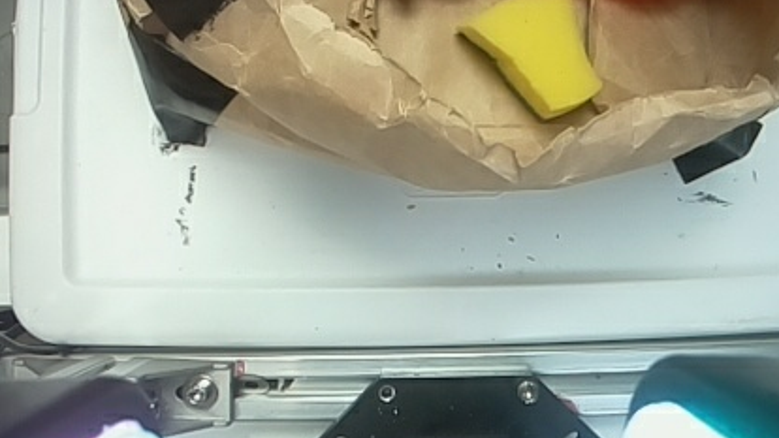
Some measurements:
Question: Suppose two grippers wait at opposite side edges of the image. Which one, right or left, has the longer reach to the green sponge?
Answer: Left

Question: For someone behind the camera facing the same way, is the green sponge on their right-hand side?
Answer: Yes

